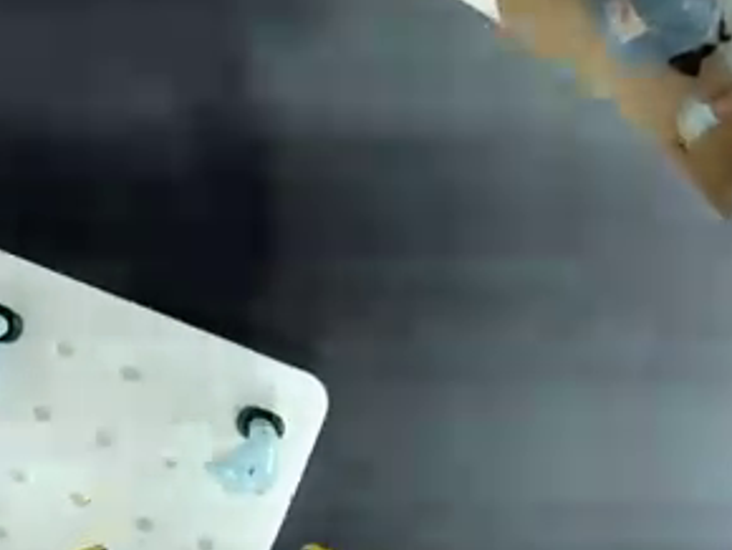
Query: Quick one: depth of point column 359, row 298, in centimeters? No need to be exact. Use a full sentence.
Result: Point column 359, row 298 lies at roughly 18 cm from the camera.
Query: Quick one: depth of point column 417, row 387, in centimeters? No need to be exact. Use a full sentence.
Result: Point column 417, row 387 lies at roughly 18 cm from the camera.
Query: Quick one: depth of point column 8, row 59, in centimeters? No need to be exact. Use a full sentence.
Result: Point column 8, row 59 lies at roughly 14 cm from the camera.
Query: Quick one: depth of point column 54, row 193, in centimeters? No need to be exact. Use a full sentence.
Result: Point column 54, row 193 lies at roughly 14 cm from the camera.
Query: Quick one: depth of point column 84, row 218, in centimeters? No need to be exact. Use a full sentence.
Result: Point column 84, row 218 lies at roughly 15 cm from the camera.
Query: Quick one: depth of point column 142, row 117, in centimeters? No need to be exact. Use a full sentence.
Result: Point column 142, row 117 lies at roughly 16 cm from the camera.
